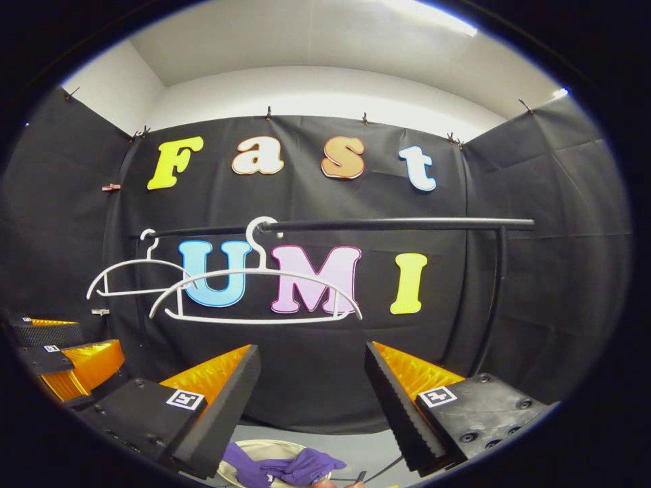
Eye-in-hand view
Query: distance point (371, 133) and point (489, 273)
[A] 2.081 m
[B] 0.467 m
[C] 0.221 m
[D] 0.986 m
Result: D
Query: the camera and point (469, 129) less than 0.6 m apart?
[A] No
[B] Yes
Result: A
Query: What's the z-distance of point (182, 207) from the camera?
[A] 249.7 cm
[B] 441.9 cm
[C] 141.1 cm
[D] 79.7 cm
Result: D
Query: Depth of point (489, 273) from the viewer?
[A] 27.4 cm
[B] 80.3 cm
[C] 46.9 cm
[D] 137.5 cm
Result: B
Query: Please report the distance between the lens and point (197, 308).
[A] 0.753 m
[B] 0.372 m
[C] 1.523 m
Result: A
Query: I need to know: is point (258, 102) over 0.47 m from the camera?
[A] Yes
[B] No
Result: A
